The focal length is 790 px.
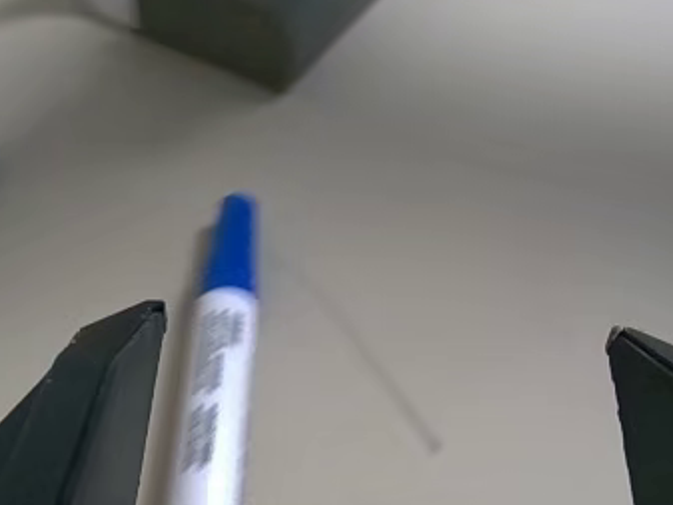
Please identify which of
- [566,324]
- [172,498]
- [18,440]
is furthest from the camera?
[566,324]

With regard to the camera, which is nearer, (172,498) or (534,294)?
(172,498)

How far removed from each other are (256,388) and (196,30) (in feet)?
0.394

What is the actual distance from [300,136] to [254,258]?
60 millimetres

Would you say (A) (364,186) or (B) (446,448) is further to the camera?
(A) (364,186)

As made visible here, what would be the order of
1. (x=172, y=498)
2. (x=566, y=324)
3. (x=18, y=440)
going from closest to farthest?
(x=18, y=440) → (x=172, y=498) → (x=566, y=324)

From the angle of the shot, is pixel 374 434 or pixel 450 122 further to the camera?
pixel 450 122

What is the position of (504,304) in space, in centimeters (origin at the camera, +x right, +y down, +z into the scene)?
(4.4, 1.4, 20.8)

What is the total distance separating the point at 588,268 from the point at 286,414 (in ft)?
0.313

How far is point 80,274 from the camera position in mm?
201

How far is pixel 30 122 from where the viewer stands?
23.4 cm

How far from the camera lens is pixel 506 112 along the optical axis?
25.9cm

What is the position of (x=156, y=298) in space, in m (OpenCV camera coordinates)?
(-0.045, 0.012, 0.198)

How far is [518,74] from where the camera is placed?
27.3cm

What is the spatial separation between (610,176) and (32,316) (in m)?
0.170

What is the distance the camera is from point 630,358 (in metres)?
0.118

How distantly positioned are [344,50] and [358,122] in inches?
1.50

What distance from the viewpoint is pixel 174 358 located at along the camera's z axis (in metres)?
0.187

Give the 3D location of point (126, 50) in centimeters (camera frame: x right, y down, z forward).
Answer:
(-6.9, -6.6, 26.1)

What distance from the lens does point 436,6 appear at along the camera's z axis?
0.976ft

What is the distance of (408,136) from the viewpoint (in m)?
0.249

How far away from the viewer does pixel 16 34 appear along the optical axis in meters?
0.259

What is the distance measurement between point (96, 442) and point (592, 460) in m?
0.128
